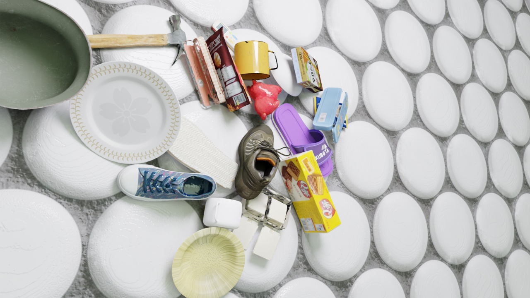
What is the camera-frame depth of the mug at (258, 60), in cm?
107.0
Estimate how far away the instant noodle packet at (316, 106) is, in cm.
124.7
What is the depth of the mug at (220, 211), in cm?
95.1
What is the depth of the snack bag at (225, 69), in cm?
101.8
